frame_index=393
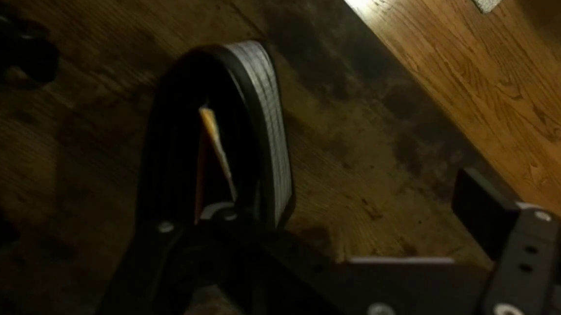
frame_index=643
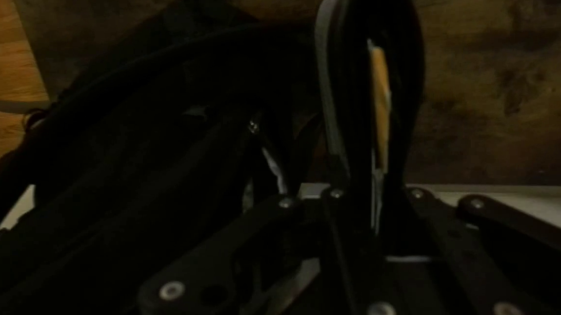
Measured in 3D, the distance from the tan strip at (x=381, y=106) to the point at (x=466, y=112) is thirty-four centimetres.
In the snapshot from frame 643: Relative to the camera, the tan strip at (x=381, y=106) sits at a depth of thirteen centimetres.
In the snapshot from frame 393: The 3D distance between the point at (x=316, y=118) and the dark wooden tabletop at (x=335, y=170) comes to four centimetres.
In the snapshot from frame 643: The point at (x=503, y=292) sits seven centimetres from the camera.
